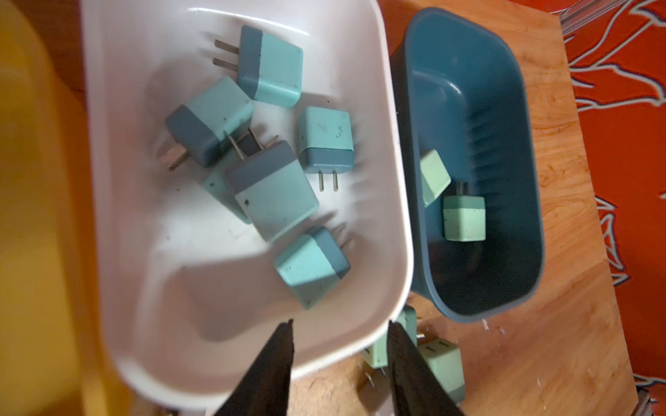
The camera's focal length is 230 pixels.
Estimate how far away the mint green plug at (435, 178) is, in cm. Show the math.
True size ≈ 4.5 cm
Opposite edges: (433, 149), (437, 197)
Size in the image = sqrt((437 - 433)^2 + (197 - 149)^2) = 48 px
Distance from the camera = focal length * true size / size in the image = 230 * 4.5 / 48 = 21.6 cm
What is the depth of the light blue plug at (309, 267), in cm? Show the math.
True size ≈ 4.5 cm
Opposite edges: (288, 284), (338, 246)
Size in the image = sqrt((338 - 288)^2 + (284 - 246)^2) = 63 px
Distance from the camera = focal length * true size / size in the image = 230 * 4.5 / 63 = 16.4 cm
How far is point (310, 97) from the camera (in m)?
0.21
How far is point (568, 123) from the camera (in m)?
0.43
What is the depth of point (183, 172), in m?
0.16
